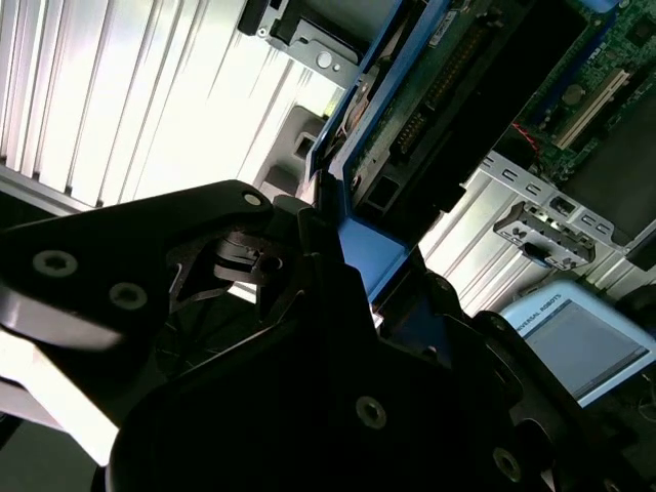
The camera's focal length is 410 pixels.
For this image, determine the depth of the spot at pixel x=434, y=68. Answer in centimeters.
Its depth is about 12.4 centimeters.
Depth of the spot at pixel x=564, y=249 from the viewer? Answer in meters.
0.360 meters.
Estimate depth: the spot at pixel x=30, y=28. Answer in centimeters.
It's about 40.5 centimeters away.
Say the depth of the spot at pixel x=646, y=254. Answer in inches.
Looks like 12.4 inches.
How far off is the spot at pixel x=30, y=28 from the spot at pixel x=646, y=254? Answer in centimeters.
60.2 centimeters
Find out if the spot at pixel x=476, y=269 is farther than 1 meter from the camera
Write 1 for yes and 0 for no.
0
